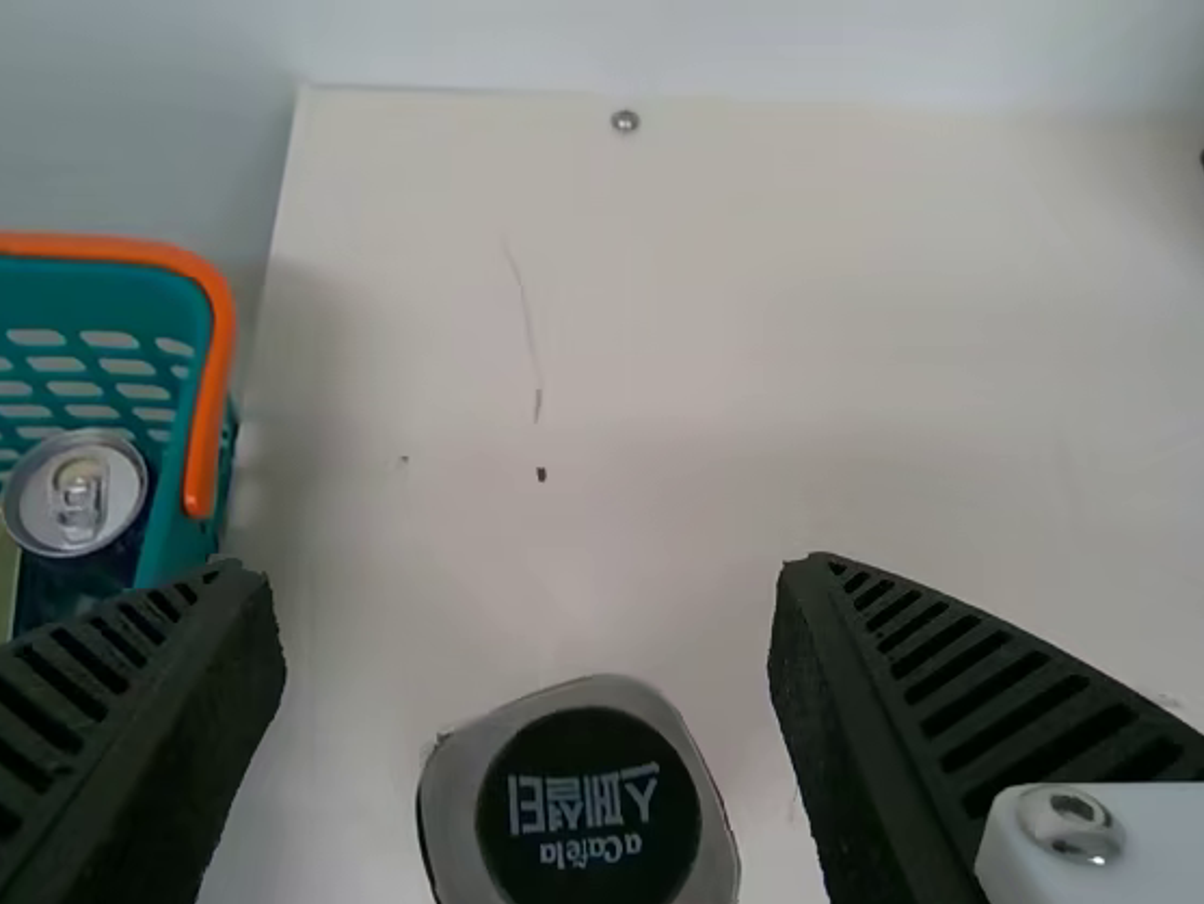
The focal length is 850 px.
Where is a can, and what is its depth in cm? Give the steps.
Position in the image: (78, 487)
Edges: (6, 517), (145, 471)
Size in the image = sqrt((145 - 6)**2 + (517 - 471)**2) = 146 px
True size ~ 5.4 cm
Distance from the camera = focal length * true size / size in the image = 850 * 5.4 / 146 = 31.4 cm
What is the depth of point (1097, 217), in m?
0.430
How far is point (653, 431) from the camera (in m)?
0.367
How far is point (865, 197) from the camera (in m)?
0.428
